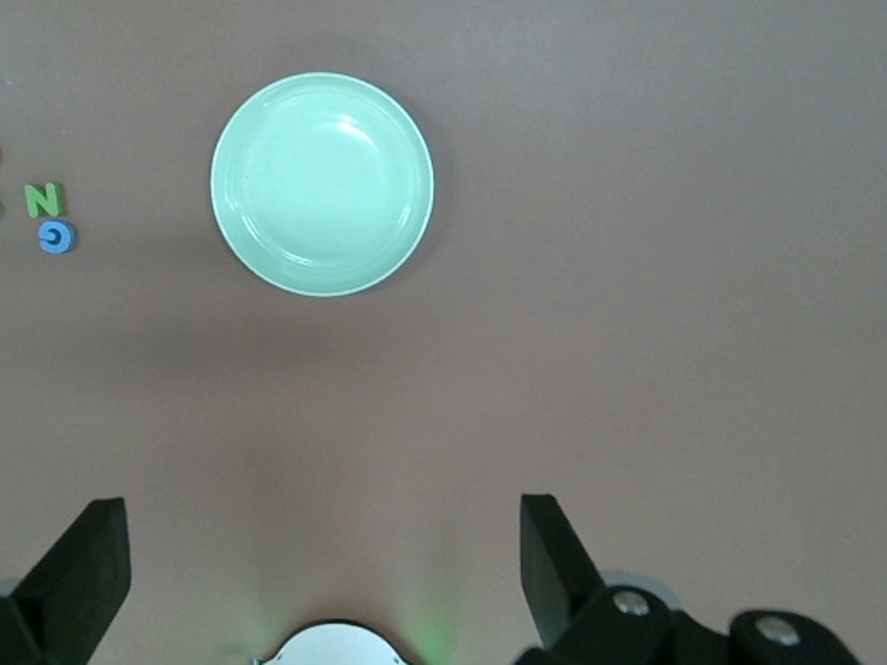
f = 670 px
How much distance separates the camera from the mint green plate? Answer: 60.8cm
is the mint green plate thinner than 30cm across Answer: yes
